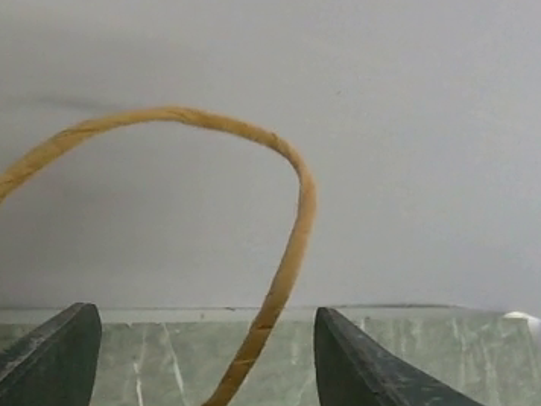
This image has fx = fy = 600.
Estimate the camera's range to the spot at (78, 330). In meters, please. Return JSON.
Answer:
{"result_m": 0.13}
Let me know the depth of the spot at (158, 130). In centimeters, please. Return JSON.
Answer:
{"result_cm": 28}
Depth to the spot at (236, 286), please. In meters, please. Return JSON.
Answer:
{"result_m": 0.50}
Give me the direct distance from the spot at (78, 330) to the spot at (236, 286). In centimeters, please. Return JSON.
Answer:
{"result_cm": 36}
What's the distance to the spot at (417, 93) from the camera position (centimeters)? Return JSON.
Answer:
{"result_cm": 30}
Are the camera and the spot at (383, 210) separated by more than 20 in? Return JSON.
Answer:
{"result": false}
